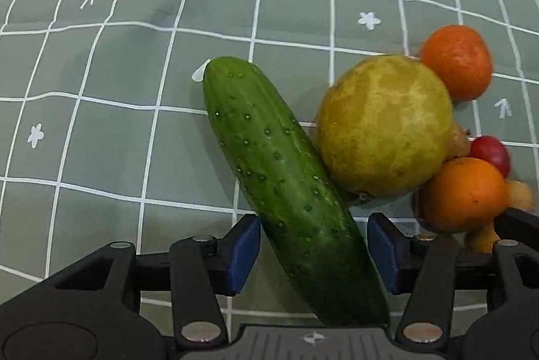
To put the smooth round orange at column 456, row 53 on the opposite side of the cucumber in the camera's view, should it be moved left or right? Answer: left
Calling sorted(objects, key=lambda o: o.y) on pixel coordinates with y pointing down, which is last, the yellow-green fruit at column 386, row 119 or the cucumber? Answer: the cucumber
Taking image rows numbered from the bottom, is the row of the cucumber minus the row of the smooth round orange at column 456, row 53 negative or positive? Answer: negative
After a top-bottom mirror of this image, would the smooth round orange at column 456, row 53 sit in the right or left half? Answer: right
